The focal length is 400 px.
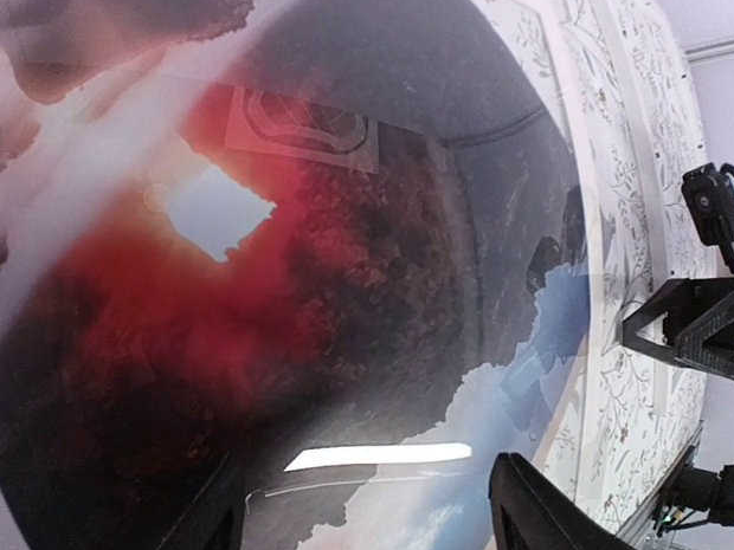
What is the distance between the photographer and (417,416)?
0.132 meters

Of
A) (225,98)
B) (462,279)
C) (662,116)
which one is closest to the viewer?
(225,98)

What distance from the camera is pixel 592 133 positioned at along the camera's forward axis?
8.43 inches

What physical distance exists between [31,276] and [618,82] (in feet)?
1.192

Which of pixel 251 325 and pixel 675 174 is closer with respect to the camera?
pixel 251 325

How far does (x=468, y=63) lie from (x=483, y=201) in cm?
5.9

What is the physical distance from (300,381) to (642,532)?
533mm

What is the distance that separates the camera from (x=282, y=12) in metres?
0.102

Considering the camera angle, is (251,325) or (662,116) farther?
(662,116)

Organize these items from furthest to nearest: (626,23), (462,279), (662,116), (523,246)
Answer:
(662,116)
(626,23)
(523,246)
(462,279)

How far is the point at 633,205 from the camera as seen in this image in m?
0.255

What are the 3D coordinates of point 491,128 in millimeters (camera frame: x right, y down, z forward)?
(52, -61, 155)

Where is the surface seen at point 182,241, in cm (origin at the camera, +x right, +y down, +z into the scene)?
(-4.4, -0.8, 9.0)

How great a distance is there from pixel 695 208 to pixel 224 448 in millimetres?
307

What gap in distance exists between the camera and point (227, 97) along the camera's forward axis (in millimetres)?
95

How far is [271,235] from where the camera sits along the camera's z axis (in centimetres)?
10.3

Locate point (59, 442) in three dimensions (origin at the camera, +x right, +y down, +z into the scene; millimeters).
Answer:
(-73, 40, 71)

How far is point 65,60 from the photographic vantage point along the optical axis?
0.230 ft

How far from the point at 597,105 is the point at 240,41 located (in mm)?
233

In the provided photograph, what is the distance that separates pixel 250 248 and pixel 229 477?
0.188ft

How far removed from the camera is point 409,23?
0.427 feet

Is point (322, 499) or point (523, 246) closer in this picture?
point (322, 499)

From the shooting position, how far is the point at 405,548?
0.131m
